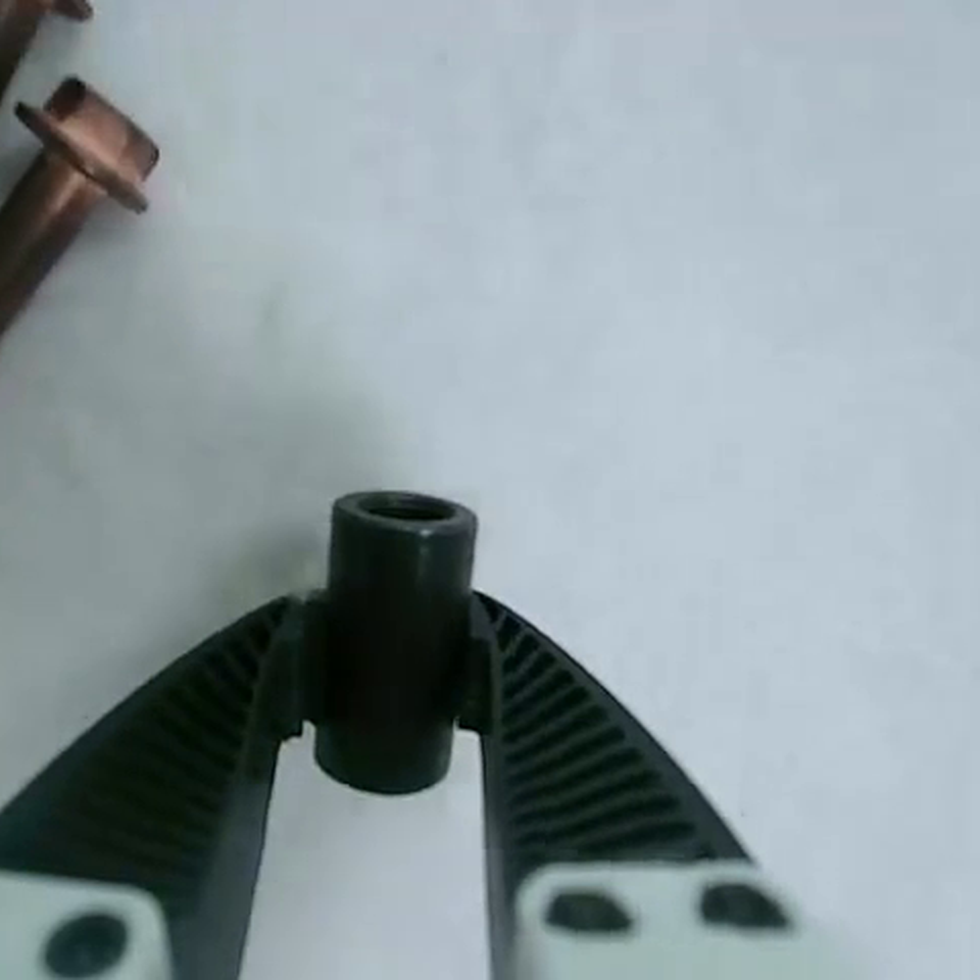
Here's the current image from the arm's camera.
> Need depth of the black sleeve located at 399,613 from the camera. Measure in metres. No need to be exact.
0.12 metres
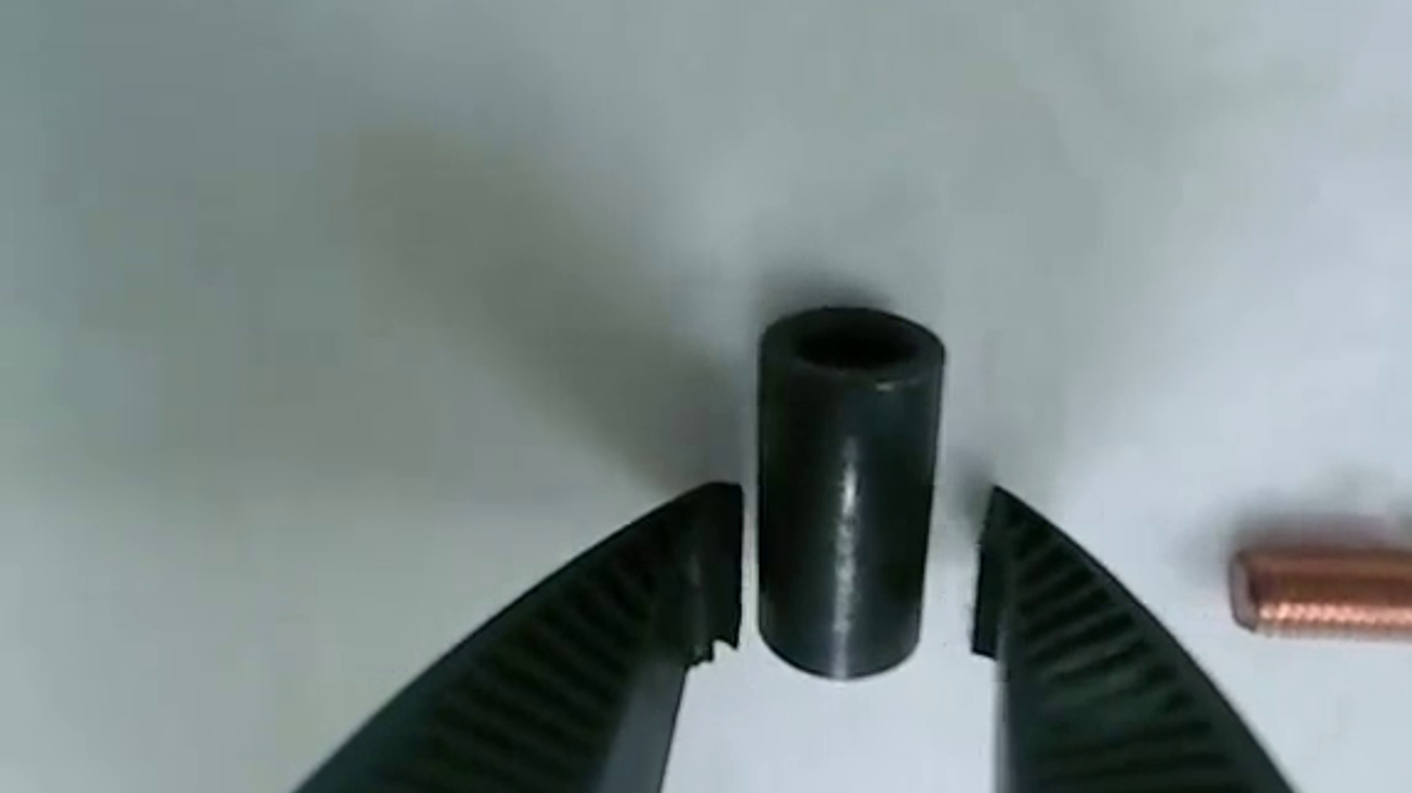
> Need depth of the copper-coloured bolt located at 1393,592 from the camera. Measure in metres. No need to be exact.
0.12 metres
